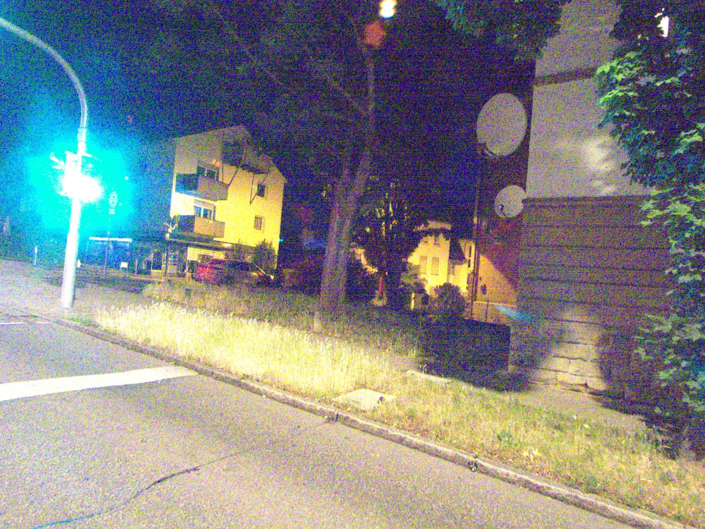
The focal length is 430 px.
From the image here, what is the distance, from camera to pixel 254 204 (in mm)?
35975

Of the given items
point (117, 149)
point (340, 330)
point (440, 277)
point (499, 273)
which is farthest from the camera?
point (440, 277)

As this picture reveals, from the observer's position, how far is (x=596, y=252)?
6.65 m

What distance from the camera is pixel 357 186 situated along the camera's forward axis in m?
11.6

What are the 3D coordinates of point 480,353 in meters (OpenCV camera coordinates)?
(2.73, 1.83, 9.15)

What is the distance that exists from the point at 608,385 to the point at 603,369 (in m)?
0.23

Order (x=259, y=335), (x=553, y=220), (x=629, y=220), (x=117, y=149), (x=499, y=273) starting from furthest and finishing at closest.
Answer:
(x=117, y=149) > (x=499, y=273) > (x=259, y=335) > (x=553, y=220) > (x=629, y=220)

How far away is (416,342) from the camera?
938 cm

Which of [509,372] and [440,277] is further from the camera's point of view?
[440,277]

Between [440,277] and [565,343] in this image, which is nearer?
[565,343]

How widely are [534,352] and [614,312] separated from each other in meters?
1.32

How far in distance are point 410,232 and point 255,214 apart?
17657 millimetres

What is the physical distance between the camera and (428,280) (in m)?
41.6

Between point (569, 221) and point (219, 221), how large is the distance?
28019mm

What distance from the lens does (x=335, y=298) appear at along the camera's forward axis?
12.0 m

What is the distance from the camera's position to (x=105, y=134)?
36148mm

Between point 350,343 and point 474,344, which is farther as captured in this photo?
point 474,344

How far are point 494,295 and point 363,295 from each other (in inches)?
251

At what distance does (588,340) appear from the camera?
656cm

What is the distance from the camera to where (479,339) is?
36.4ft

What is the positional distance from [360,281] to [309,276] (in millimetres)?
2557

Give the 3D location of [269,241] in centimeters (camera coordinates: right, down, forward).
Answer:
(-708, -188, 3763)

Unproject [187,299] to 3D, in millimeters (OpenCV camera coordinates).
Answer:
(-4690, 949, 12482)
